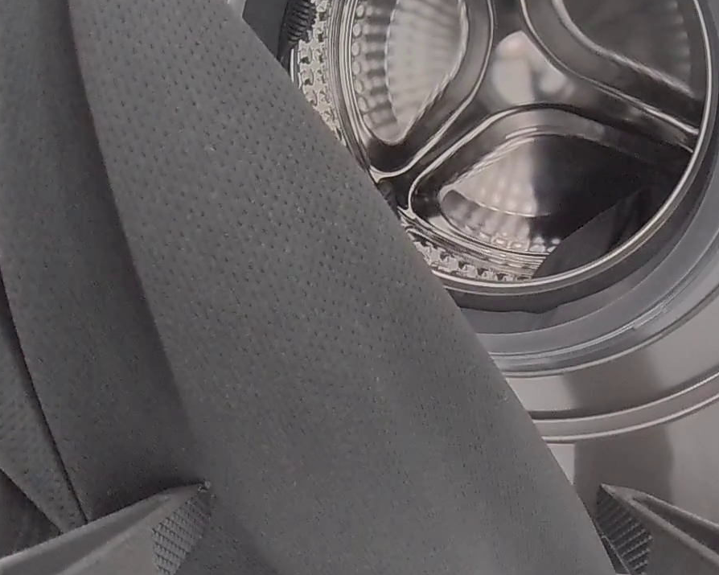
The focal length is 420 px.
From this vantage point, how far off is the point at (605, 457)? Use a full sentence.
From the viewpoint of this photo, the point at (605, 457) is 25.9 cm away.
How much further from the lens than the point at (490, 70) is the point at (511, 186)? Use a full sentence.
The distance from the camera to the point at (511, 186) minus the distance to the point at (490, 70) comes out to 8.0 cm.
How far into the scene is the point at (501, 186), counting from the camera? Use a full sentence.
The point at (501, 186) is at a depth of 50.4 cm.
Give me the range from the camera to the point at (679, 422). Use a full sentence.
The point at (679, 422) has a depth from the camera of 21.4 cm.
